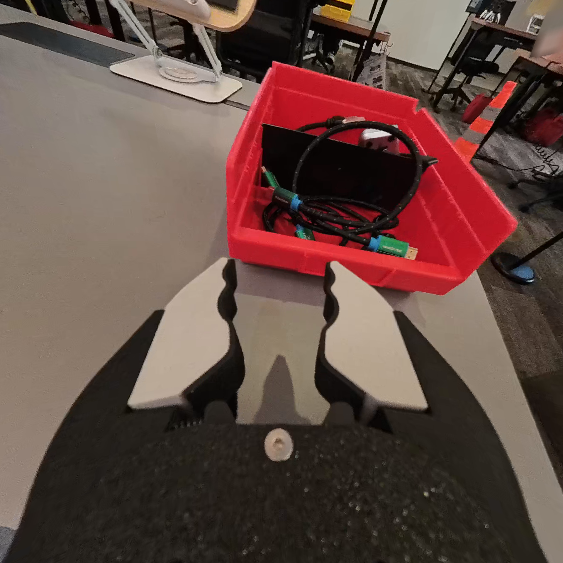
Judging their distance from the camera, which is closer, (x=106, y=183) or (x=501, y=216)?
(x=501, y=216)

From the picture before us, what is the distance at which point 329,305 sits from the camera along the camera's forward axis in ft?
0.337

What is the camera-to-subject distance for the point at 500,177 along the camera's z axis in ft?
7.523

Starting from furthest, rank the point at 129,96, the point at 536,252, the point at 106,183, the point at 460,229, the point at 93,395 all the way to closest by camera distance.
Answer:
1. the point at 536,252
2. the point at 129,96
3. the point at 106,183
4. the point at 460,229
5. the point at 93,395

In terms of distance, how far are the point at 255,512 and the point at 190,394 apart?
31 mm

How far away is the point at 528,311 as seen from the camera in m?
1.268

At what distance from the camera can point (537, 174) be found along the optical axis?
2.434 metres

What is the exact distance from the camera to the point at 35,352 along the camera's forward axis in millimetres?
159

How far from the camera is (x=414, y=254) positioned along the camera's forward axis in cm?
21.1

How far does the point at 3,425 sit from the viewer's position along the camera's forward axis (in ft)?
0.445

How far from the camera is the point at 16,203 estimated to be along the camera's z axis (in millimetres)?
230

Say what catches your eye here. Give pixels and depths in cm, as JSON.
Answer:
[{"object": "grey table", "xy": [91, 182], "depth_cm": 26.7}]

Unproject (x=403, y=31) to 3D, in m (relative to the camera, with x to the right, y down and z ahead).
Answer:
(2.404, -4.951, 4.673)

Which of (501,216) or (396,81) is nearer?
(501,216)

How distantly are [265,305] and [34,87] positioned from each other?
513 mm

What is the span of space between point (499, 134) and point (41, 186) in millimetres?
4732

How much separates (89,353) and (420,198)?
1.132ft

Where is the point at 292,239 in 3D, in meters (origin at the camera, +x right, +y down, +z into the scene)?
(0.009, -0.035, 0.195)
